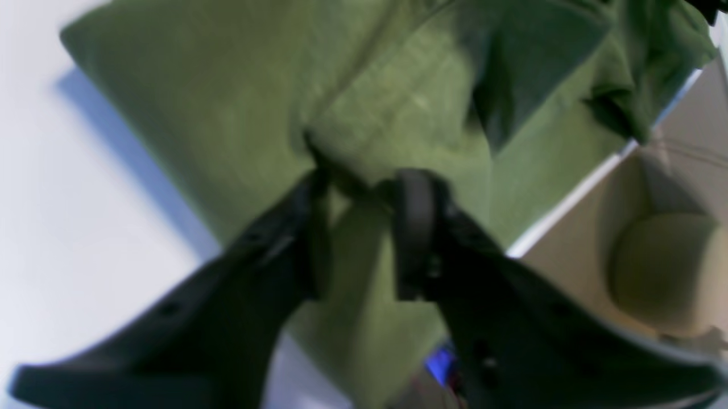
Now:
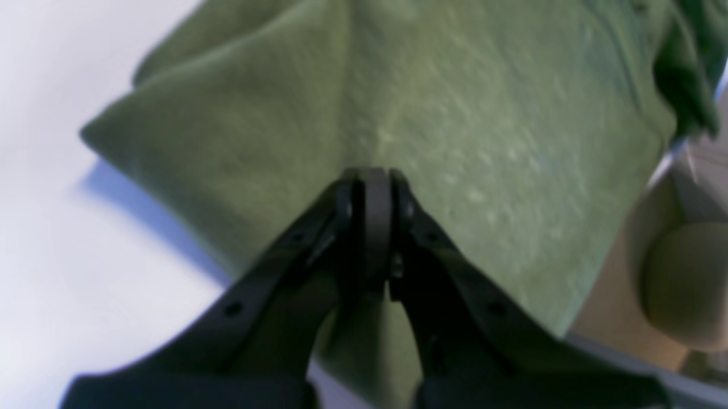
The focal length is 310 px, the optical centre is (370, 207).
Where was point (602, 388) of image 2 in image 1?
on the gripper
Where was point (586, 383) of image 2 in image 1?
on the gripper
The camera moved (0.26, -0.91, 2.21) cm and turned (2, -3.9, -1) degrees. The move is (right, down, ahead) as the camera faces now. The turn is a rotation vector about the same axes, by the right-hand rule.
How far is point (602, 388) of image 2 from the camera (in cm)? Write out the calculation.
Match in image 1: it moves with the camera, so can't triangulate
Depth by eye ≈ 4.1 cm
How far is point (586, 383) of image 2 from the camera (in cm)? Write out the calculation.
Match in image 1: it moves with the camera, so can't triangulate
Depth by eye ≈ 4.2 cm
